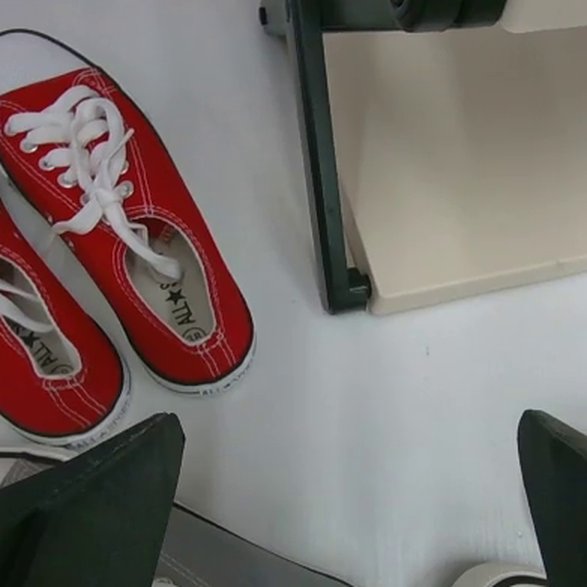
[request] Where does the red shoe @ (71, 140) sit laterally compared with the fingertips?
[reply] 148 millimeters left.
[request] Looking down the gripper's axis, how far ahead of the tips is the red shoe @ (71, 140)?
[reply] Approximately 203 millimeters.
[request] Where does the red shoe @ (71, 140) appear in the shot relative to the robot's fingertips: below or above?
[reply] Above.
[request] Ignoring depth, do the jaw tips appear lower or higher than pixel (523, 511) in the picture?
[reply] Higher.
